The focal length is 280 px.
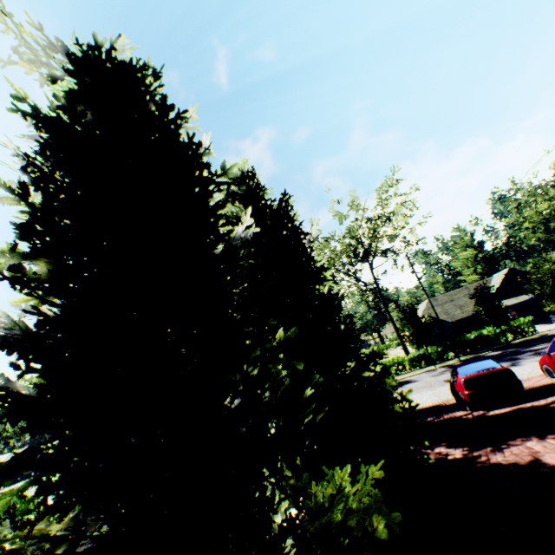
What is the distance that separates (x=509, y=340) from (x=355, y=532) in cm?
3661

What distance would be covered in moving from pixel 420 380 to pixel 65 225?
29.1 m

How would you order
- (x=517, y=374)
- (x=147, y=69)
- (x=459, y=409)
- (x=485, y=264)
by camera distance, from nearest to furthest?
(x=147, y=69), (x=459, y=409), (x=517, y=374), (x=485, y=264)

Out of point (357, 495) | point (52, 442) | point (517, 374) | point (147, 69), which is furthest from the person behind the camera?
point (517, 374)

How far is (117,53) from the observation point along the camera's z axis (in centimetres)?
446

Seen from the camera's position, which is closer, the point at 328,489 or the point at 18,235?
the point at 18,235

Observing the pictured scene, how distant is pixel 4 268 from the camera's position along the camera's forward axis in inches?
89.6

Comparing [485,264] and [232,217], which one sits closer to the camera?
[232,217]

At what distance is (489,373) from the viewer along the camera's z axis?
9.95 meters

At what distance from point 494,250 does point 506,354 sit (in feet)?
181

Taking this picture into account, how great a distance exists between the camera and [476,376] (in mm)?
10078

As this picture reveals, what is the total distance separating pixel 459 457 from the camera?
262 inches

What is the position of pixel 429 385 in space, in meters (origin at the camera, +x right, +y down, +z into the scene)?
(12.07, 8.57, 22.02)

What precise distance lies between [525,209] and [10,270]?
4660 centimetres

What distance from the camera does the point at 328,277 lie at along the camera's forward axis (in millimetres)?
9164

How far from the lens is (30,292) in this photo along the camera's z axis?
2520 millimetres

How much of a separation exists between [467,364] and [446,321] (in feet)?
105

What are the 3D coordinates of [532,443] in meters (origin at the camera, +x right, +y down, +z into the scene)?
(5.54, 3.61, 6.04)

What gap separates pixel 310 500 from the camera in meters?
3.51

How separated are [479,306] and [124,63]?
33040mm

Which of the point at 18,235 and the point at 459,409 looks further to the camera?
the point at 459,409

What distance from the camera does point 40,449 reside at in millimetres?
70250

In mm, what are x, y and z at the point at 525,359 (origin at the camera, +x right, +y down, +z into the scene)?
(17920, 5911, 20016)
